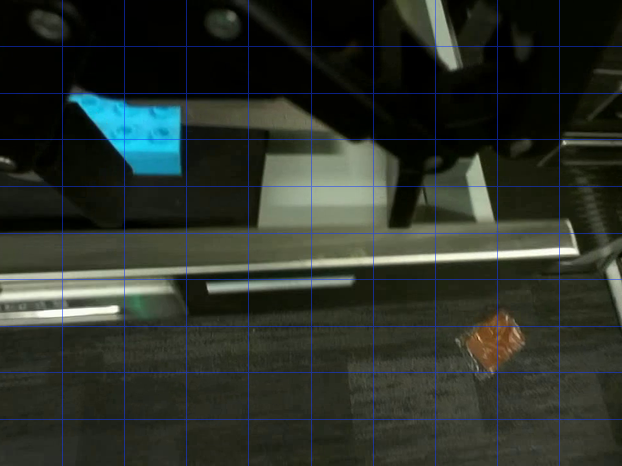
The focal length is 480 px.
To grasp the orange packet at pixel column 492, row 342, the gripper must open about 11 cm.
